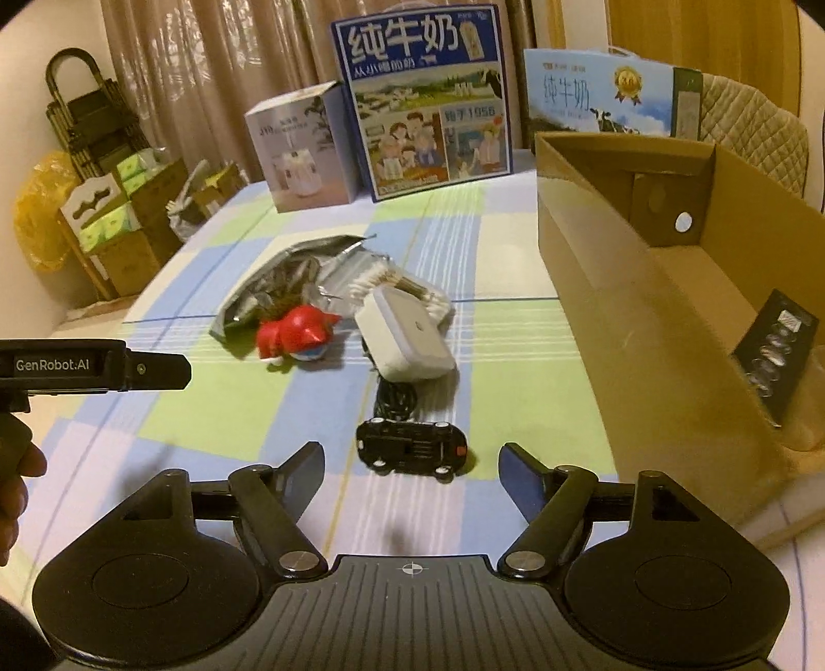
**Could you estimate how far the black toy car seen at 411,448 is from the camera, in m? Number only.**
0.222

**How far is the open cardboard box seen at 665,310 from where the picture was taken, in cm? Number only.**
12.8

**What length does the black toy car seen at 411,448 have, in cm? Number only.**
6.6

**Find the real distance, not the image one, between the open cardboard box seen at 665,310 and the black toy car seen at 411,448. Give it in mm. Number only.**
155

